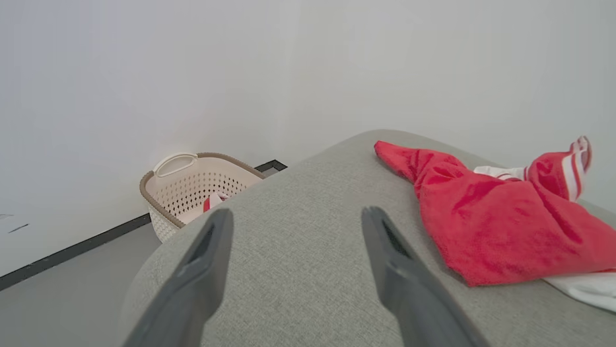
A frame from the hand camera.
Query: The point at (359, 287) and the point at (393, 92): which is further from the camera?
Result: the point at (393, 92)
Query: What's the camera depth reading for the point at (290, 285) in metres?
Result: 0.260 meters
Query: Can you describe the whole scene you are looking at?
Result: A grey speckled table with a rounded edge stands in front of plain white walls, with crumpled red and white fabric lying on its right side. A light-coloured basket with something red and white inside sits on the grey floor to the left. Two dark gripper fingers reach in from the bottom of the view.
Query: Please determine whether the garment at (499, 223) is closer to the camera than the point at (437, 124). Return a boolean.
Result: true
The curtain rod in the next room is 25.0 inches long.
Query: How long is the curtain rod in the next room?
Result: The curtain rod in the next room is 25.0 inches long.
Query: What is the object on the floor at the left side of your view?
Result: A laundry basket
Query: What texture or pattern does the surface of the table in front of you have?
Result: Fine grey speckles
